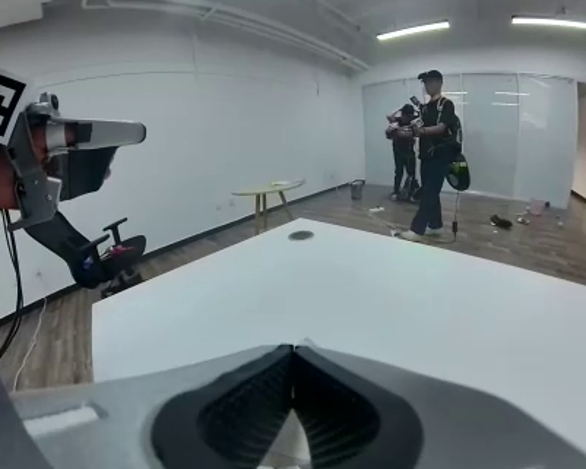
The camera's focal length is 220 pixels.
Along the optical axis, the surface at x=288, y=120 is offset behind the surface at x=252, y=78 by 0.56 m.
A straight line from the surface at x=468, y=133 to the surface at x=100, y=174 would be 4.54 m long.
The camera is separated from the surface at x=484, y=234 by 1.90 m.
